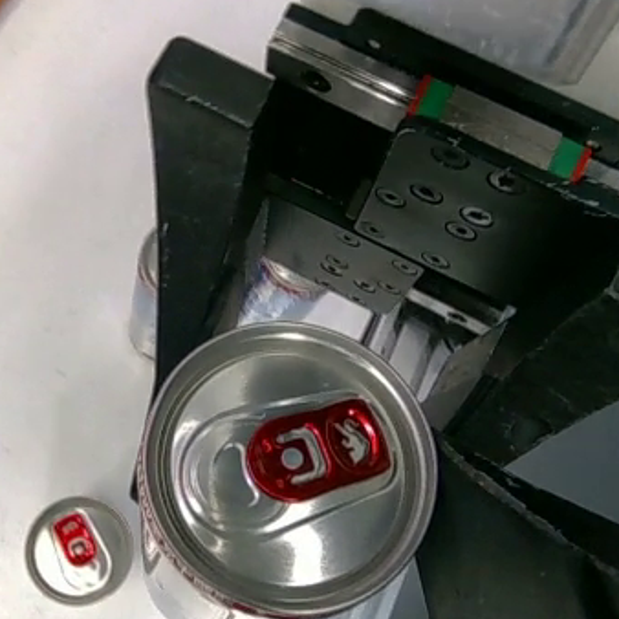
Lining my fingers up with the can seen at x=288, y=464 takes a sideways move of 0.7 in to the right.
